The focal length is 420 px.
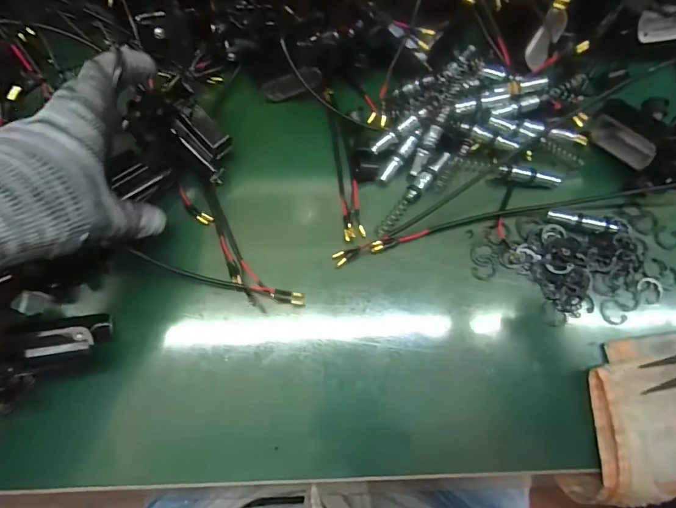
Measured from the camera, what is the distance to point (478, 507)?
1.276 feet

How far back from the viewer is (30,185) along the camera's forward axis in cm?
21.1

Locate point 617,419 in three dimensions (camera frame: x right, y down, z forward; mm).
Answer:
(183, 108, 276)

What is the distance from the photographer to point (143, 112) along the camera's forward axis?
1.048ft

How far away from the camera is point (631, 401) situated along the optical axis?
11.02 inches

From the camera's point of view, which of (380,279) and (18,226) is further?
(380,279)

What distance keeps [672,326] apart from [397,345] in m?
0.302

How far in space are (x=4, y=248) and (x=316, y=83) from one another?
24.4 centimetres

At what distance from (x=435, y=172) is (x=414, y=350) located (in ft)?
0.916

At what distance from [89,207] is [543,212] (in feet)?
1.017

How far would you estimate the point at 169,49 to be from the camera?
34.7cm

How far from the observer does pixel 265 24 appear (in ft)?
1.105

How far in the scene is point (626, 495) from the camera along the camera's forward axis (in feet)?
0.904

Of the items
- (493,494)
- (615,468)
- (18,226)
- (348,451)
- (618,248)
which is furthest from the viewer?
(348,451)

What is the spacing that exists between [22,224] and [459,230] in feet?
0.915

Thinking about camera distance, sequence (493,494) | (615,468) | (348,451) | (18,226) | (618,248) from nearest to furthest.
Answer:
1. (18,226)
2. (615,468)
3. (618,248)
4. (493,494)
5. (348,451)

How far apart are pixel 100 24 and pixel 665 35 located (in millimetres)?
462

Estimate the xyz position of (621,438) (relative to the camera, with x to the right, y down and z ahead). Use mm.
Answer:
(185, 120, 275)

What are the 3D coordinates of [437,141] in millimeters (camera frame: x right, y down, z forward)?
(77, -86, 325)

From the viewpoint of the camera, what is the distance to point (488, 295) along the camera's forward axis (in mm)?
316

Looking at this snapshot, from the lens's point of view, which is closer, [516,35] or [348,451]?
[516,35]

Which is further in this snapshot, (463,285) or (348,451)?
(348,451)

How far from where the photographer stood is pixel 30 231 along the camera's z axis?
0.691 feet
